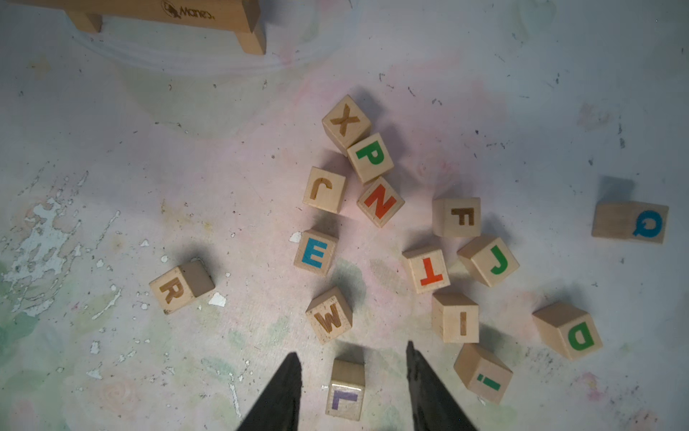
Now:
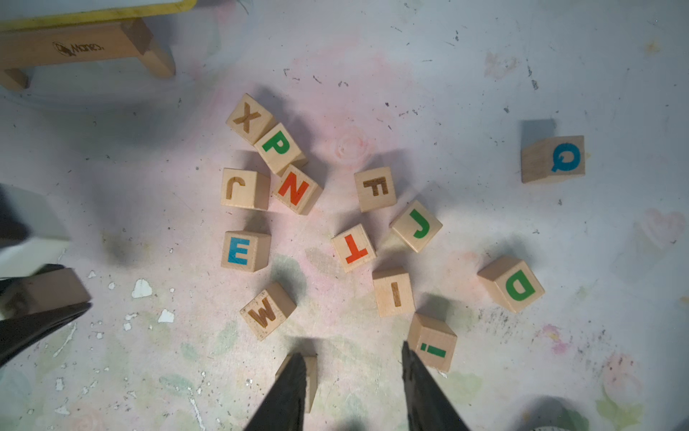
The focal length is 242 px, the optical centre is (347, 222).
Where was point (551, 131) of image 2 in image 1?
[628, 192]
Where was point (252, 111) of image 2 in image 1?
[351, 114]
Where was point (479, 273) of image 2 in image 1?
[535, 313]
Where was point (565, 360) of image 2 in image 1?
[597, 408]
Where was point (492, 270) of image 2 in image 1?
[551, 315]
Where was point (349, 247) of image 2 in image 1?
[426, 270]
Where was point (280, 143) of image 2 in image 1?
[375, 154]
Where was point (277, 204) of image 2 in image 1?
[352, 210]
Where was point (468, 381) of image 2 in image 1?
[504, 412]
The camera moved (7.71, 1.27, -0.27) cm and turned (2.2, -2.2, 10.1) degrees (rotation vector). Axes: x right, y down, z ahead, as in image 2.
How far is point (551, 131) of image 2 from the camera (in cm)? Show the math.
In image 1: (628, 192)
Lens distortion: small
Corrected for the turn = (628, 192) rotated by (-2.2, 2.2, -10.1) degrees = (639, 149)
Disparity in x = 639 - 551 = 88 px
Pixels from centre = 639 - 347 = 292 px
Depth = (focal length * move right - pixels from centre * move ahead) / disparity = (242 * 7.71 - 292 * (-0.27)) / 88 = (1865.82 - (-78.84)) / 88 = 1944.66 / 88 = 22.1 cm
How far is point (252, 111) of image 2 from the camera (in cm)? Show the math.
In image 1: (351, 114)
Lens distortion: small
Corrected for the turn = (351, 114) rotated by (-2.2, 2.2, -10.1) degrees = (342, 125)
Disparity in x = 342 - 252 = 90 px
Pixels from centre = 342 - 347 = -5 px
Depth = (focal length * move right - pixels from centre * move ahead) / disparity = (242 * 7.71 - (-5) * (-0.27)) / 90 = (1865.82 - 1.35) / 90 = 1864.47 / 90 = 20.7 cm
